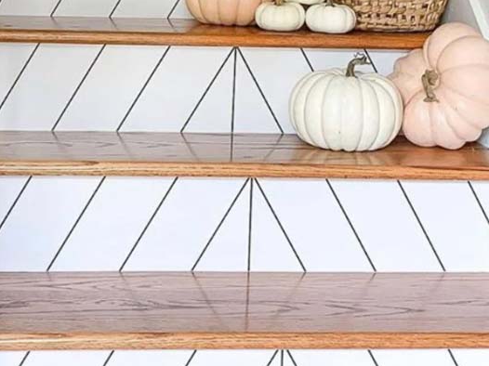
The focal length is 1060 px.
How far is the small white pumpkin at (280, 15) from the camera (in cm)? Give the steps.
Endpoints: (254, 17), (305, 17)
Physical size ≈ 9.9 cm
Apparent size = 305 - 254 = 51 px
Depth = focal length · physical size / apparent size = 1060 · 9.9 / 51 = 205.8 cm
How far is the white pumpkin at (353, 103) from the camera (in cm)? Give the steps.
Endpoints: (288, 104), (403, 105)
Physical size ≈ 20.1 cm
Apparent size = √((403 - 288)² + (105 - 104)²) = 115 px
Depth = focal length · physical size / apparent size = 1060 · 20.1 / 115 = 185.3 cm
